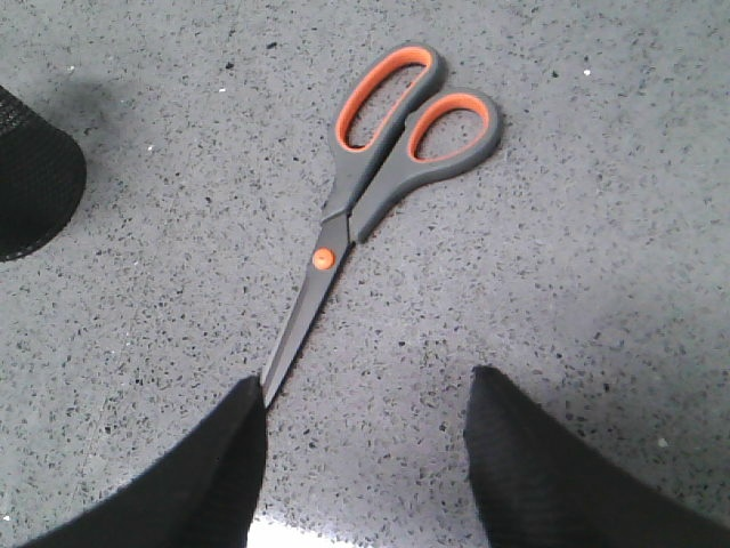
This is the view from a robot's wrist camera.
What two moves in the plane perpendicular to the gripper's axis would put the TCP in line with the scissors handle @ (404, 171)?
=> The planar move that aligns the end effector with the scissors handle @ (404, 171) is 0.7 inches right and 0.7 inches up.
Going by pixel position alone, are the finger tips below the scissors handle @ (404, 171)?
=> Yes.
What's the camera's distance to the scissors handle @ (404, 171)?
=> The distance from the camera to the scissors handle @ (404, 171) is 10.4 inches.
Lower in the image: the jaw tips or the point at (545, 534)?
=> In the image, the point at (545, 534) appears lower than the jaw tips.
